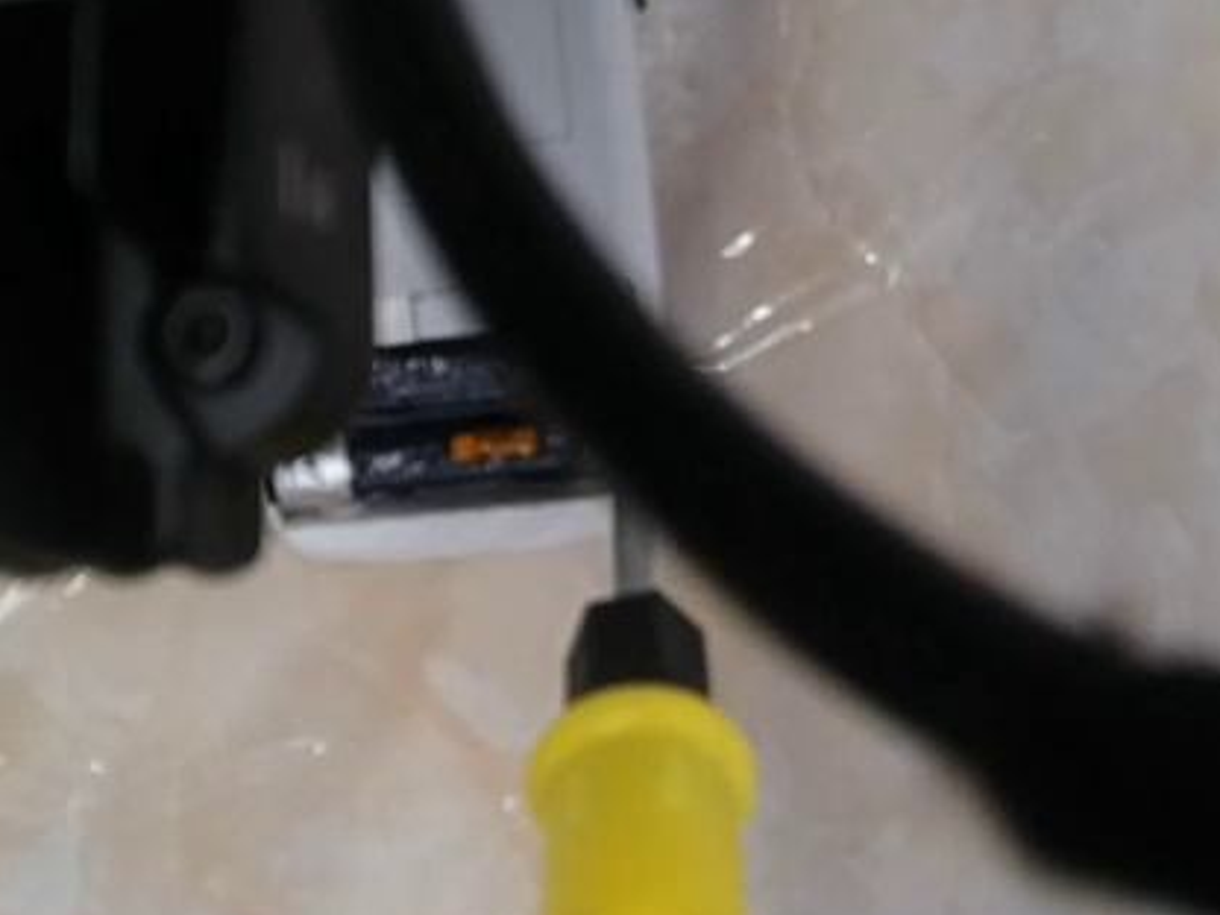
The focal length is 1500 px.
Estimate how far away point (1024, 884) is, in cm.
22.3
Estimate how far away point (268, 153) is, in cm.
6.0
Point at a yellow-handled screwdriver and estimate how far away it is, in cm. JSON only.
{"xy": [637, 793], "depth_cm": 10.5}
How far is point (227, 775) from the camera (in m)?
0.19
